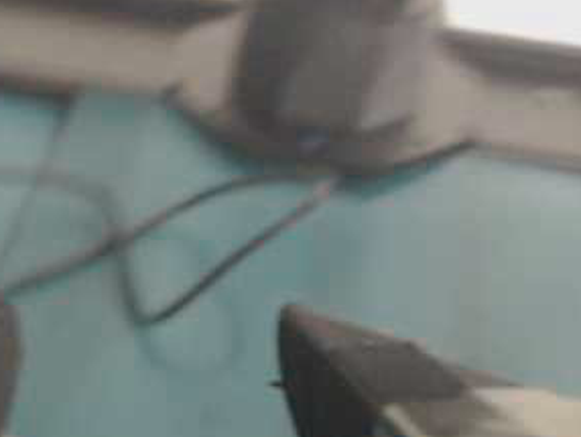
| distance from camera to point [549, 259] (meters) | 0.75 |
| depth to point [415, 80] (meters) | 0.81 |
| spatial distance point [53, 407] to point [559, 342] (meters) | 0.27 |
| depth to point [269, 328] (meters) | 0.65 |
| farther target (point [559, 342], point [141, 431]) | point [559, 342] |
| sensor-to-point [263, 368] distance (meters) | 0.63 |
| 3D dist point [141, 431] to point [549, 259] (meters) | 0.28 |
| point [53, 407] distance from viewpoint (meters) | 0.58 |
